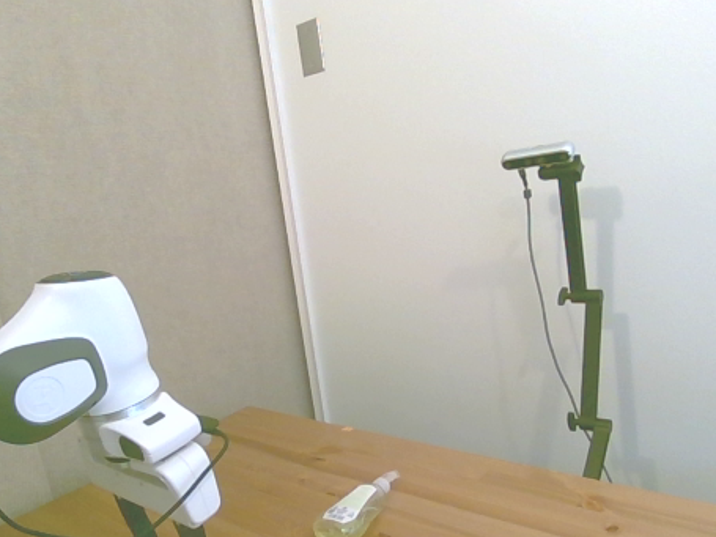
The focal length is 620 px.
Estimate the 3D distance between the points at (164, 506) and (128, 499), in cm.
9.5
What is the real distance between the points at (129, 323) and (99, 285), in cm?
4.5
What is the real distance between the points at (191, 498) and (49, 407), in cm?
15.7
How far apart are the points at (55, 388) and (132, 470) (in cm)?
15.6
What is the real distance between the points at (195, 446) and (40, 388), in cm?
15.7
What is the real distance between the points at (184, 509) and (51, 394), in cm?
16.8
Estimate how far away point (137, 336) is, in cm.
61.0
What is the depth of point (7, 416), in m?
0.51
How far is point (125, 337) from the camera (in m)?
0.59
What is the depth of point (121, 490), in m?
0.68
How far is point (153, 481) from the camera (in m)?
0.63
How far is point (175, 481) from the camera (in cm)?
58.9
